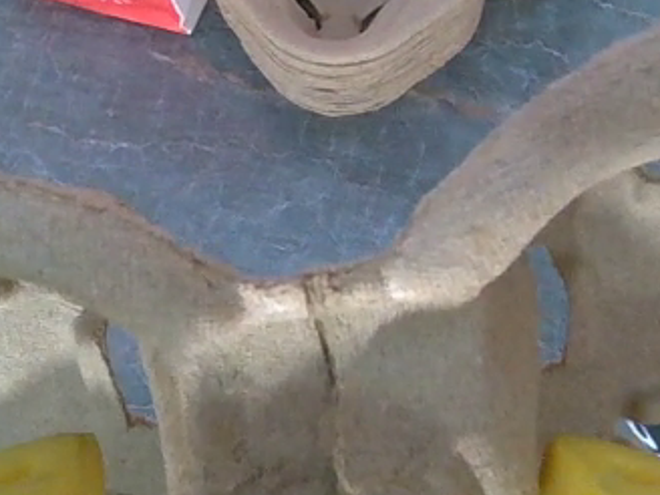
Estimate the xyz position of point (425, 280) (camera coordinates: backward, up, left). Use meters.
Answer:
(-0.071, -0.003, -0.008)

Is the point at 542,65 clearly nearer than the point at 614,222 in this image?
No

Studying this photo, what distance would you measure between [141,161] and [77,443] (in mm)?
298

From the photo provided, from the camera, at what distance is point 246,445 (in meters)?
0.080

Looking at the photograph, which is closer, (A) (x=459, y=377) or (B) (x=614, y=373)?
(A) (x=459, y=377)

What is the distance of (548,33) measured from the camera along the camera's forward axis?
0.377 m

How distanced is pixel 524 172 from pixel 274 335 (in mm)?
27

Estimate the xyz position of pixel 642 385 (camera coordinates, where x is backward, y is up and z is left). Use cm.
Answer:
(-12.1, -2.1, -4.7)

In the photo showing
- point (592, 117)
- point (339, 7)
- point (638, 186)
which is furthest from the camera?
point (339, 7)

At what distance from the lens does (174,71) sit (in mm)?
383

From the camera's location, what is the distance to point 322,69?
292mm

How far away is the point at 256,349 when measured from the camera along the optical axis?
0.073 meters

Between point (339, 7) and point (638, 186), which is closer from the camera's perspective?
point (638, 186)

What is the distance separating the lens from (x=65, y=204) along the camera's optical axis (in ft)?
0.200

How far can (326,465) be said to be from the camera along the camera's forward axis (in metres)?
0.081

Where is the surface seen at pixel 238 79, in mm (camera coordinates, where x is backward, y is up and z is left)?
(-380, 83, 45)

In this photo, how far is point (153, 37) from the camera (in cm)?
38.9

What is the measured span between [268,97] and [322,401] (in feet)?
1.026

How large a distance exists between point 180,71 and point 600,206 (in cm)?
30.8

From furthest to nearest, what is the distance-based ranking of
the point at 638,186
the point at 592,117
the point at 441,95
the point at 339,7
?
the point at 441,95 > the point at 339,7 > the point at 638,186 > the point at 592,117

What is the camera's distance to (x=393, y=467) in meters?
0.077

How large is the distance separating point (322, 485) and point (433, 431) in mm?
13

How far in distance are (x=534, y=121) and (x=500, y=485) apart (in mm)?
36
